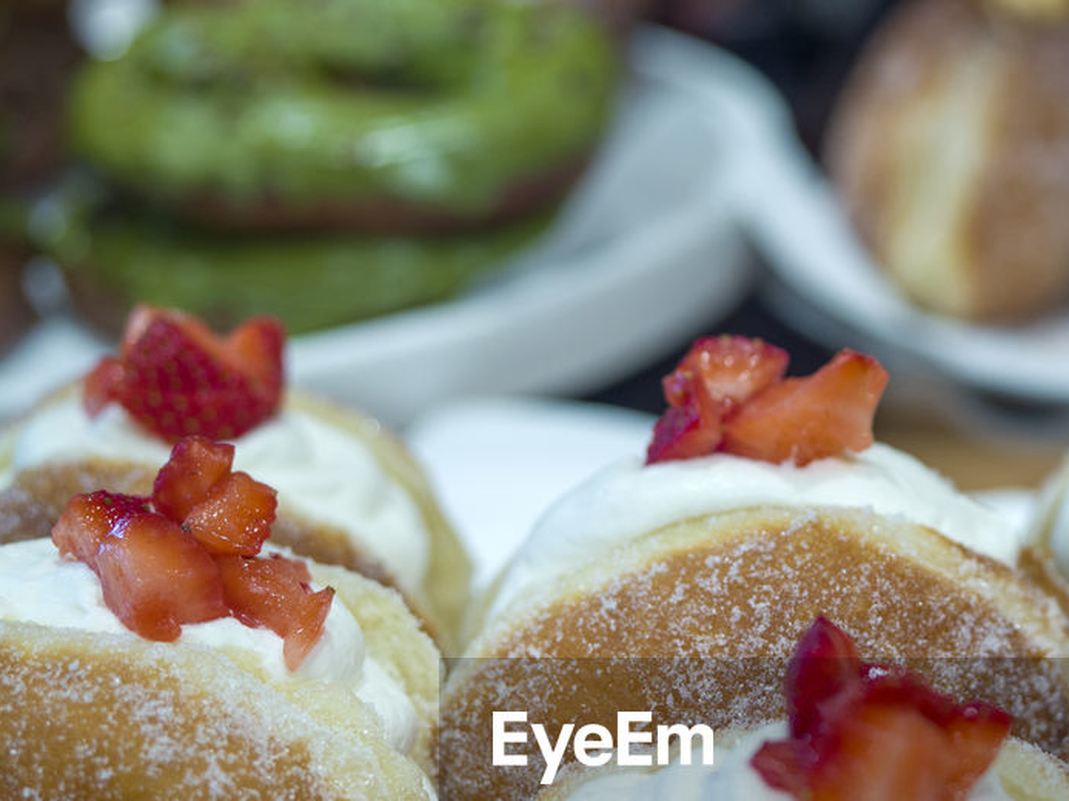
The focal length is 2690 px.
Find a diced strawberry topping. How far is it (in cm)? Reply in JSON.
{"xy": [194, 553], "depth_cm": 31.7}
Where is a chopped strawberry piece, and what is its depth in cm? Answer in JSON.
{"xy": [877, 747], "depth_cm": 28.1}
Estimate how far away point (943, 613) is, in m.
0.332
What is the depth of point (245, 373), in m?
0.373
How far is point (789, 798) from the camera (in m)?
0.284
